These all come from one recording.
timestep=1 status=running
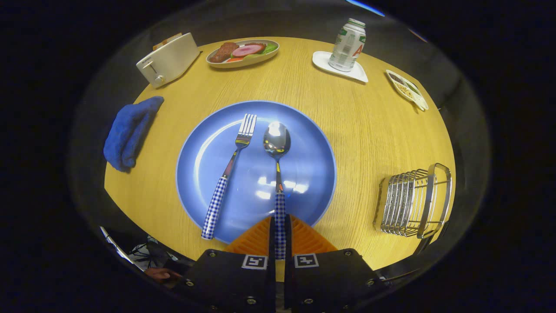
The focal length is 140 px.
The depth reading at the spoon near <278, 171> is 7 inches.
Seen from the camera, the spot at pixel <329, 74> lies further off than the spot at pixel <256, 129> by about 2 inches.
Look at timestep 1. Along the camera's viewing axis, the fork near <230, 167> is 7 inches out.
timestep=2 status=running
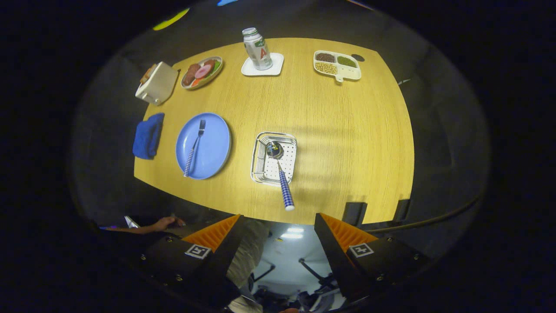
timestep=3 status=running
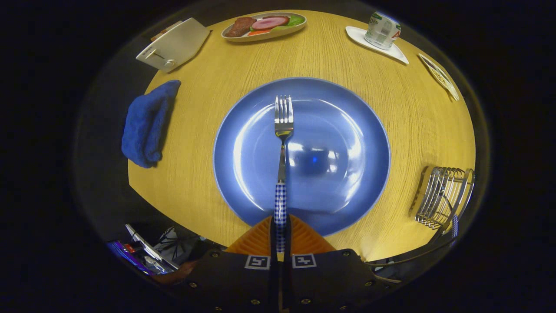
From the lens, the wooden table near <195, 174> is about 8 inches away.
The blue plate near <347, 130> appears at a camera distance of 6 inches.
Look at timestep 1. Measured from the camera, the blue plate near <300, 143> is 7 inches away.
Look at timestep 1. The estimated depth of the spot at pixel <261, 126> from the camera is 8 inches.
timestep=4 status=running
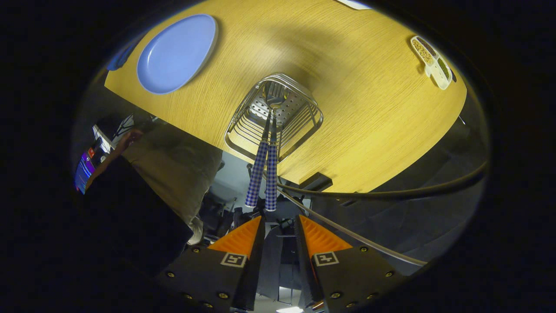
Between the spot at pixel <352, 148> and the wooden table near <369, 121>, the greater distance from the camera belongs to the spot at pixel <352, 148>.
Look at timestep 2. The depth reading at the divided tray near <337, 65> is 13 inches.
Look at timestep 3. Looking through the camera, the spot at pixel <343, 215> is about 6 inches away.
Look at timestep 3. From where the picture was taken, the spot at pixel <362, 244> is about 6 inches away.
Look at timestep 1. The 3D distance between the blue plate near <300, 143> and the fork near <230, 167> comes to 4 inches.
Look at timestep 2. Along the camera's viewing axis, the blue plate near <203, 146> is 15 inches out.
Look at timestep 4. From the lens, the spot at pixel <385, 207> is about 23 inches away.
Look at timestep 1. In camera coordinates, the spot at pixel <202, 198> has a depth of 6 inches.
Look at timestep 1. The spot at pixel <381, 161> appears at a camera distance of 8 inches.
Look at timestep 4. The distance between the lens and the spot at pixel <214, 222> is 42 inches.
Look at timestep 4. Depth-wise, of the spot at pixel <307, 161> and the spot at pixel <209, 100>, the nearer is the spot at pixel <209, 100>.
